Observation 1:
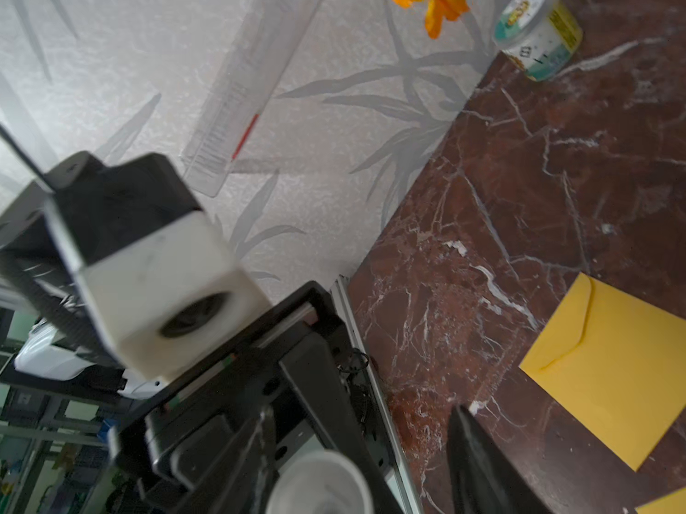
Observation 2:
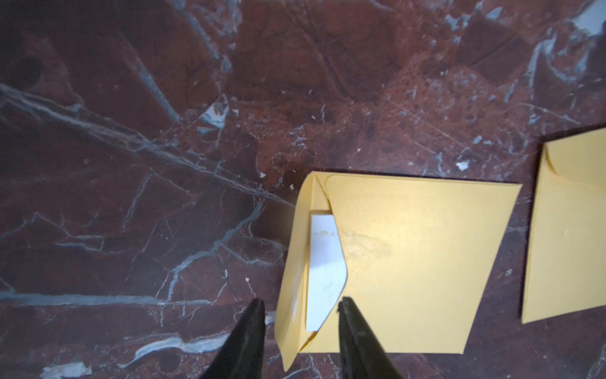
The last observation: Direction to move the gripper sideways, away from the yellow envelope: left.
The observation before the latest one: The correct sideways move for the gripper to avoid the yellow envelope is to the left.
